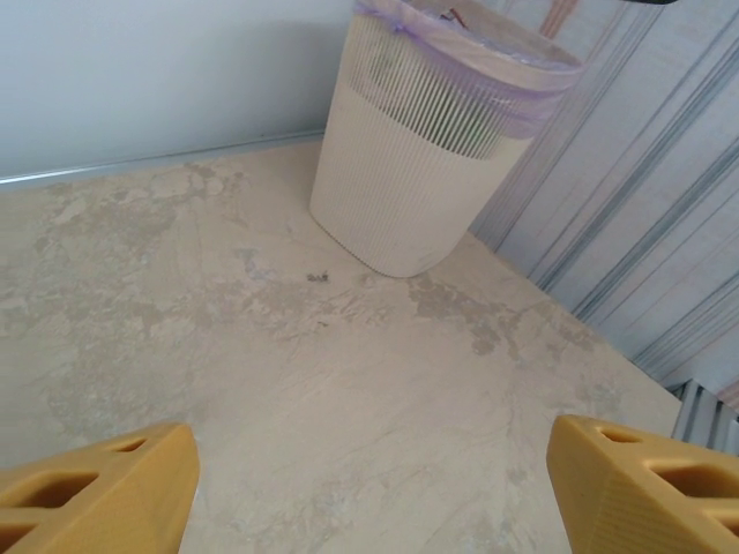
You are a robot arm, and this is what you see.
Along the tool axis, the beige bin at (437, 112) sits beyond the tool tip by 39.5 centimetres.
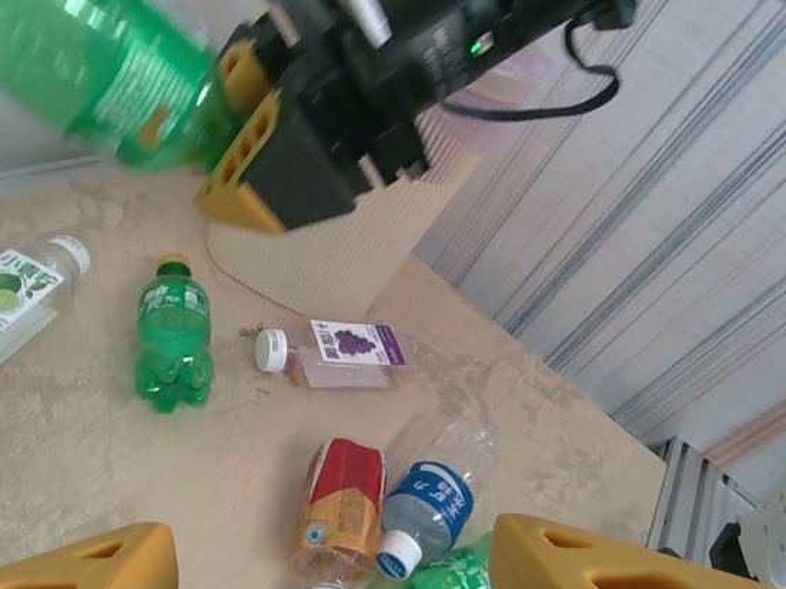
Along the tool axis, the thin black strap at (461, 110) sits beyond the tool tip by 37.9 centimetres.
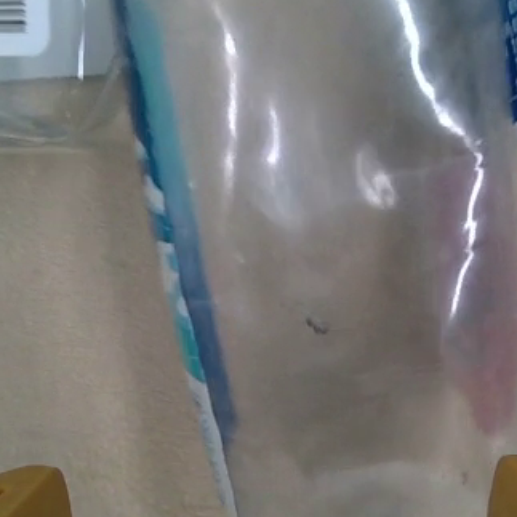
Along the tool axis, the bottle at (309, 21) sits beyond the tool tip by 2.7 centimetres.
